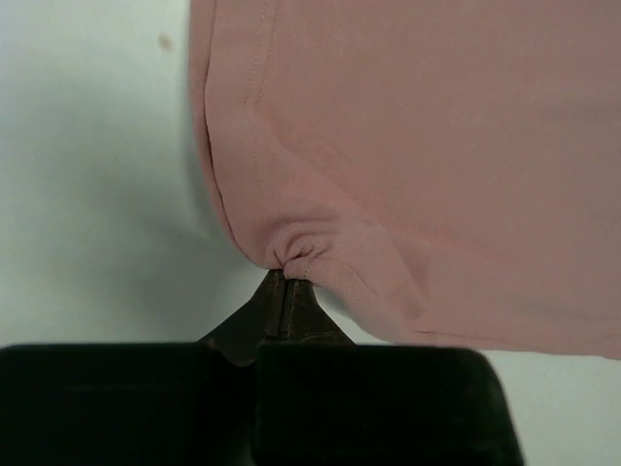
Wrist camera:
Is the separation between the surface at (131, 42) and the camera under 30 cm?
Yes
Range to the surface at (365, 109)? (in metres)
0.182
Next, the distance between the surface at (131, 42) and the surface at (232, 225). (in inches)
3.4
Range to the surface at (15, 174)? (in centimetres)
16.4
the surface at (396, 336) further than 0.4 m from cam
No
